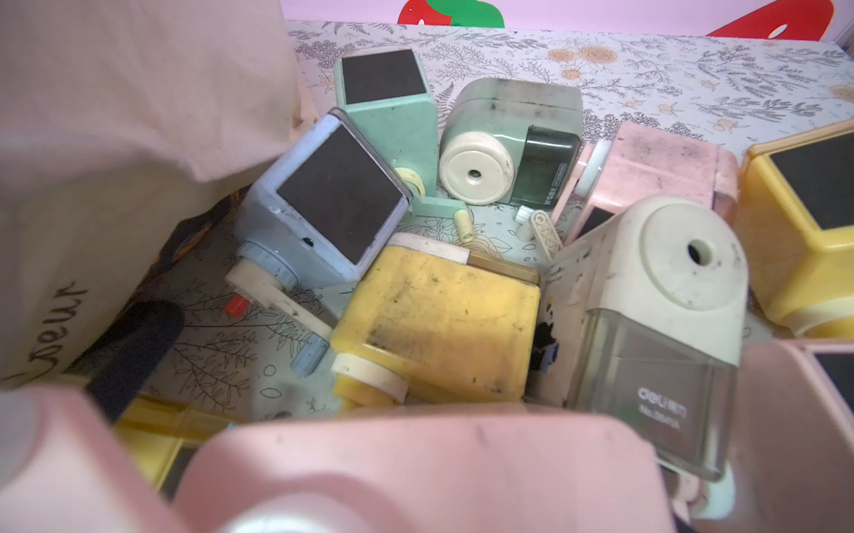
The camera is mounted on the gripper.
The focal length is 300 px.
**Relative to the gripper, how far over to the left or right is the yellow sharpener at (x=434, y=332)? A rough figure will do. Tell me briefly.**
4mm to the right.

**How much up or down, in tool terms, separates the jaws' aim from the yellow sharpener at (x=434, y=332)? A rough figure will do. Tell me briefly.**
A correction of 9mm up.

**Along the gripper's pointing direction, how far is the fingertip plane from the yellow sharpener at (x=434, y=332)? A rough figure will do. Tell me briefly.**
35mm forward.

